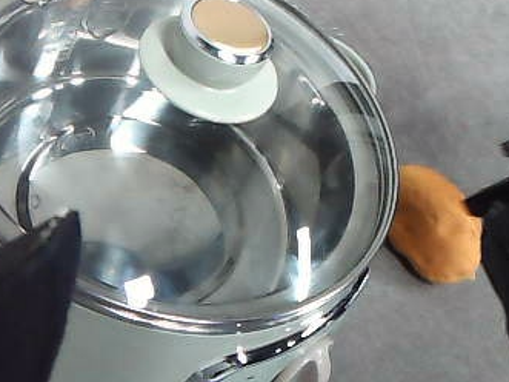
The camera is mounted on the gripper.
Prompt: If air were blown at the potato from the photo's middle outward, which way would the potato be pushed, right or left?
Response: right

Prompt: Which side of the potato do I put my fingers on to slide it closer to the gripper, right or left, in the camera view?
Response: right

